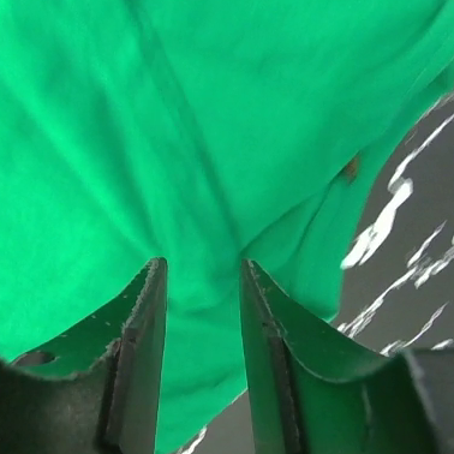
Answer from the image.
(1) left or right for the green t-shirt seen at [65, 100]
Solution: left
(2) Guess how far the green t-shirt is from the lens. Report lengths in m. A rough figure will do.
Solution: 0.20
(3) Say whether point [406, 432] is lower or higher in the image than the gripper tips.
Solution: lower
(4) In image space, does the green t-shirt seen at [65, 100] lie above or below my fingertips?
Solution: above
